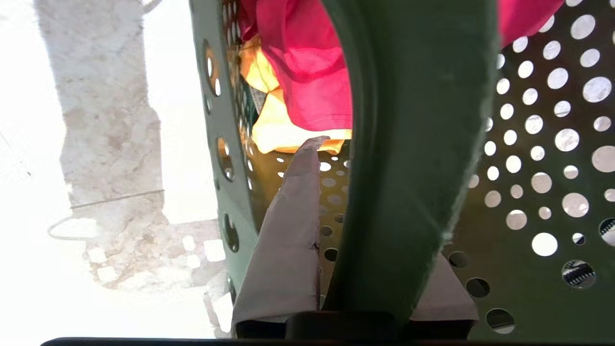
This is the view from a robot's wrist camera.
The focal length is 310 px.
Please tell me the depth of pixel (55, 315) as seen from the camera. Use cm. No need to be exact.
56

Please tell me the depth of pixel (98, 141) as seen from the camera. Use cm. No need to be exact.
40

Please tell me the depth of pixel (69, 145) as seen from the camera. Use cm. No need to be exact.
40

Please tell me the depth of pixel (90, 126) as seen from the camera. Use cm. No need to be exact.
39

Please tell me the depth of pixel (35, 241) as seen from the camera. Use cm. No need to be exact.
47

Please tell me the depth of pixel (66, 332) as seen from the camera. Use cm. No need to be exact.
55

